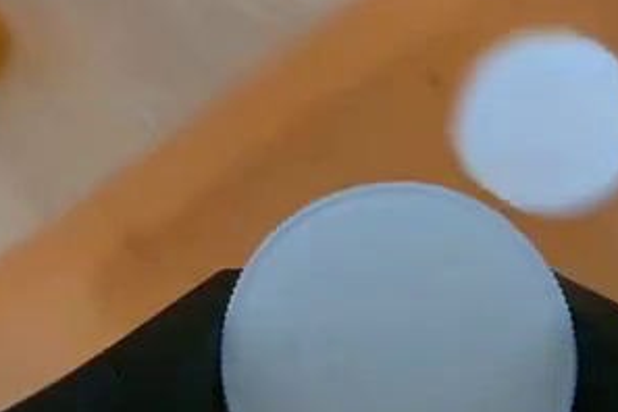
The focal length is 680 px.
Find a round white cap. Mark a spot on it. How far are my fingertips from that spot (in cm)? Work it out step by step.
Where the fingertips would meet: at (379, 290), depth ≈ 10.9 cm
Round white cap: at (548, 132), depth ≈ 16.4 cm
Forward = object depth − fingertip depth = 16.4 − 10.9 = 5.5 cm
Right of the fingertips ≈ 4.6 cm
Down from the fingertips ≈ -2.9 cm
Total distance = √(forward² + right² + down²) = √(5.5² + 4.6² + (-2.9)²) = 7.7 cm
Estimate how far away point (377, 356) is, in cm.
8.2
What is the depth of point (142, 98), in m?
0.26
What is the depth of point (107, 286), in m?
0.27
